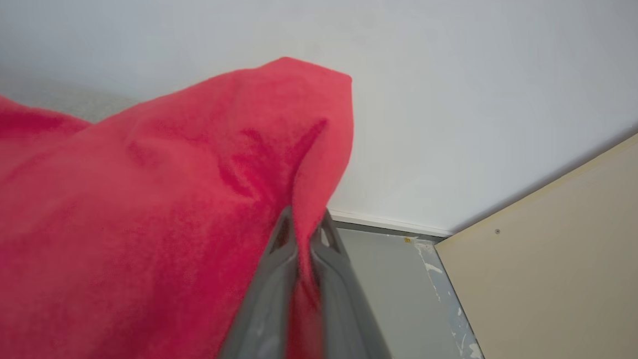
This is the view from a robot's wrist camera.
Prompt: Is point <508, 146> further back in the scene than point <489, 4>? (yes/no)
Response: Yes.

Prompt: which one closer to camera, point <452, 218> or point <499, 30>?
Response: Point <499, 30>.

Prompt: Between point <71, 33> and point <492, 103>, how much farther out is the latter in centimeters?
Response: 18 cm.

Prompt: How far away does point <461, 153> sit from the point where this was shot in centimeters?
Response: 52 cm.

